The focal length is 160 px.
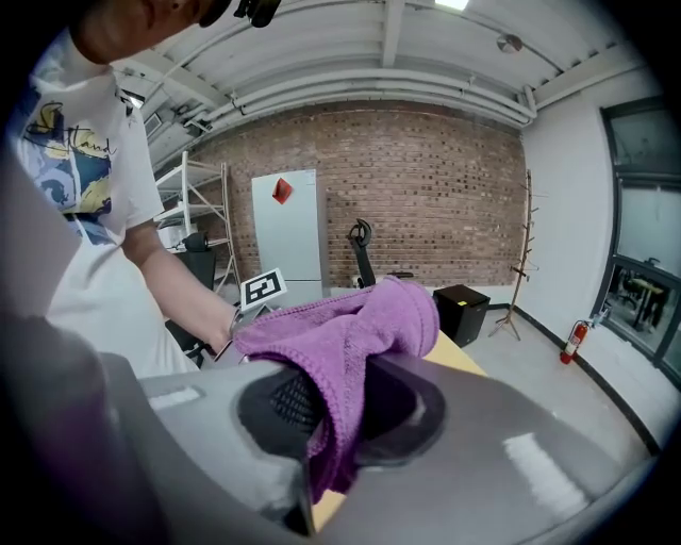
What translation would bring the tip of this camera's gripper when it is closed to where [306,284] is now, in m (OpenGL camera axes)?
(-0.289, -0.058, -1.143)

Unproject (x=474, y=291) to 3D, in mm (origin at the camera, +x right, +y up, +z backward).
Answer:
(1244, -197, -1306)

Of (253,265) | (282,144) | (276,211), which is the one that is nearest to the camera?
(276,211)

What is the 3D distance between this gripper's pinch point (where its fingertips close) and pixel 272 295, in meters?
0.12

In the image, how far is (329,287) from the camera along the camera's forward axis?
170.0 cm

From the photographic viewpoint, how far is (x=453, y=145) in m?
1.29

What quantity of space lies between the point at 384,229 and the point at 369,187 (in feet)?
1.50

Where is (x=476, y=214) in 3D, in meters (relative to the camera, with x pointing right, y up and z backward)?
(1.486, 0.635, -1.475)

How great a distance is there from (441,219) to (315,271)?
4.653 feet

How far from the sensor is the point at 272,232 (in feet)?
3.72

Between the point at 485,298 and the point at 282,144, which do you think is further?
the point at 282,144

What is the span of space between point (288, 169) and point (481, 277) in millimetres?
2578

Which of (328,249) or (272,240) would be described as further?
(328,249)

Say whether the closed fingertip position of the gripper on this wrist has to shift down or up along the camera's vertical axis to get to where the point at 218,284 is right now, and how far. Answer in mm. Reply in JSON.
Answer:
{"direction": "down", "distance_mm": 126}

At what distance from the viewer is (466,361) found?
0.40m

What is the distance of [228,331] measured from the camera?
18.1 cm

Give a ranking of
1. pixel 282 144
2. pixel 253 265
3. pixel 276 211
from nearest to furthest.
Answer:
pixel 276 211
pixel 282 144
pixel 253 265

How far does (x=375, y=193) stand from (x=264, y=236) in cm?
113.8

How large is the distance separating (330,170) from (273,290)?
1.67 meters

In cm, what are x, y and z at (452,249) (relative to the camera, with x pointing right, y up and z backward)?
(122.1, 23.8, -162.0)

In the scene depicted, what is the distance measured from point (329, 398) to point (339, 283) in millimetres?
1803

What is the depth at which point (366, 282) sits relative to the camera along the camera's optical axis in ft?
3.42

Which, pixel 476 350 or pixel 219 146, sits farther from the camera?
pixel 219 146

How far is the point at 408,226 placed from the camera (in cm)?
161.2

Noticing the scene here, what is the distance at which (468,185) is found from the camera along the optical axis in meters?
1.40

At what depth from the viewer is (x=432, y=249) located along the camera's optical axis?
1650 millimetres

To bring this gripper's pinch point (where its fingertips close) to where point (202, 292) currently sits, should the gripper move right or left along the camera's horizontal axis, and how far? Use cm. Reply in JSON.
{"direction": "left", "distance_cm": 21.4}
